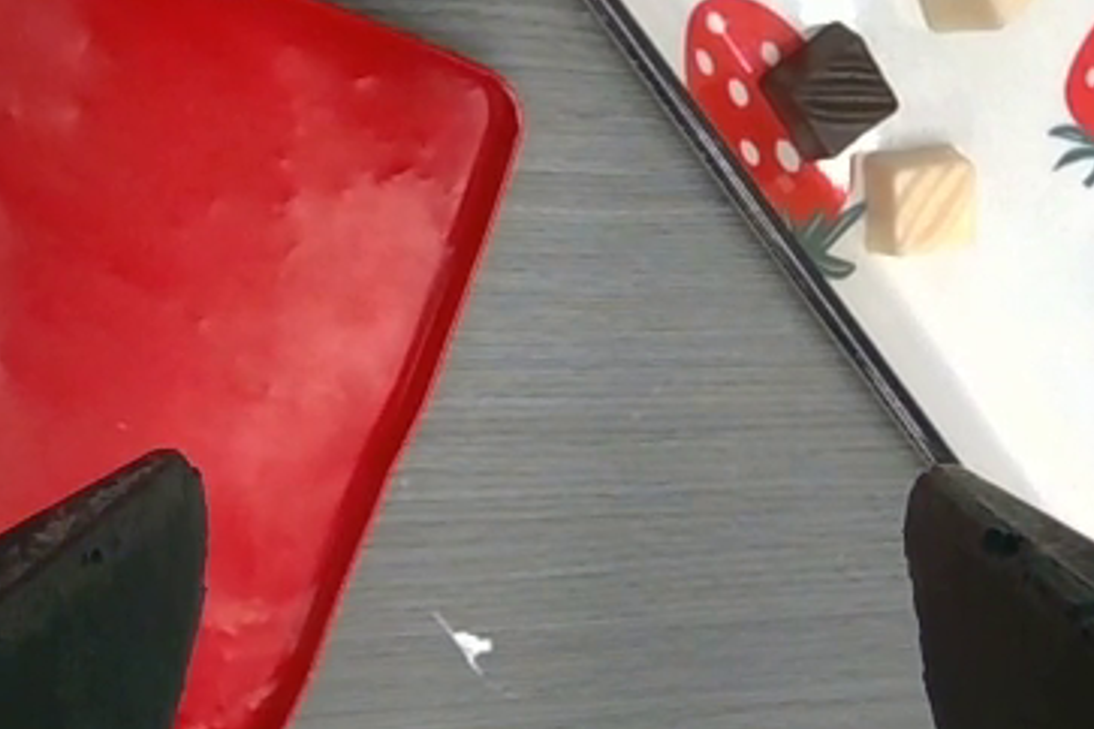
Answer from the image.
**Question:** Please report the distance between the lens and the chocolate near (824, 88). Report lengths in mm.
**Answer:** About 325 millimetres

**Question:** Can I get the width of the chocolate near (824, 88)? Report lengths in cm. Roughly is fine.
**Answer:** About 3 centimetres

